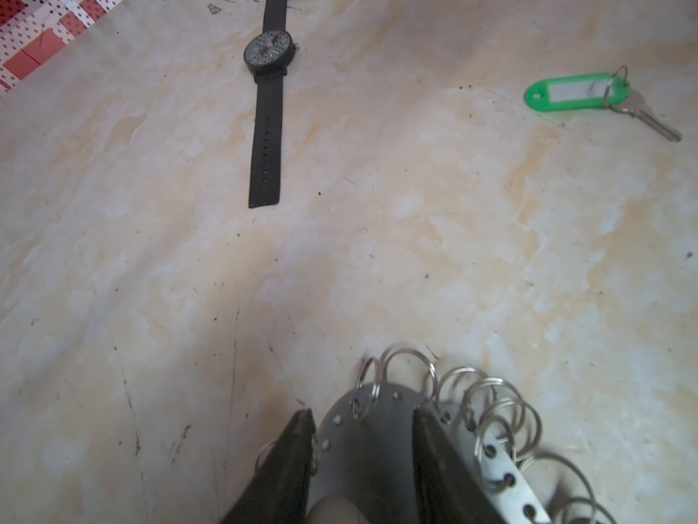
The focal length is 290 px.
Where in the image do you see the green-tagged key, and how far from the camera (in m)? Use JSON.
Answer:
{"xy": [578, 93], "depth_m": 0.155}

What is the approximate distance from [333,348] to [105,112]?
0.29m

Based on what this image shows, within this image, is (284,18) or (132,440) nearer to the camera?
(132,440)

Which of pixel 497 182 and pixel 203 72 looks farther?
pixel 203 72

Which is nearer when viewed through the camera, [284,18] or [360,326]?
[360,326]

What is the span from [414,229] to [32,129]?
364 mm

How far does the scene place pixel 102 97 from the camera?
0.902 feet

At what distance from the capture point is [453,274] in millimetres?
137

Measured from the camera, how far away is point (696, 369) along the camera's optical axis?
103 millimetres

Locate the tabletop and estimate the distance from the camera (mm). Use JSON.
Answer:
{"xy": [389, 253], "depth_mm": 150}

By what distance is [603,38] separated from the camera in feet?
0.55

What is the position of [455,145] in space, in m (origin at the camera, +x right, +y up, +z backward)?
(0.061, 0.062, -0.164)

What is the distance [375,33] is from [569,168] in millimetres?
165

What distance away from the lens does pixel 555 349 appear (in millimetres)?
116

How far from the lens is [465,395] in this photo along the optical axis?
0.385ft

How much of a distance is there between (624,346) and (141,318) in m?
0.23

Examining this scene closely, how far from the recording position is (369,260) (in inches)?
5.94

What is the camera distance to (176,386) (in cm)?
15.1

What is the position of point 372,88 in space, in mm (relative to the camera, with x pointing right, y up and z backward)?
(16, 109, -197)

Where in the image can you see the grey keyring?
(382, 402)
